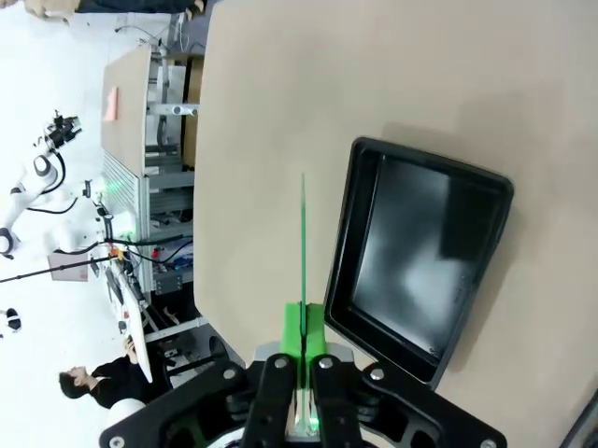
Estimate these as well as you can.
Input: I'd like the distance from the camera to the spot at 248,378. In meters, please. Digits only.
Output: 0.10
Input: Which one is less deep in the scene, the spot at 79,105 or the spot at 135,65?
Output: spot at 135,65
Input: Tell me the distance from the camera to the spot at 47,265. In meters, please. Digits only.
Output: 2.09
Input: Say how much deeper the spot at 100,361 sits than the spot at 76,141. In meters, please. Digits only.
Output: 0.47
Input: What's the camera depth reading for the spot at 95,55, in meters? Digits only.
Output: 2.13
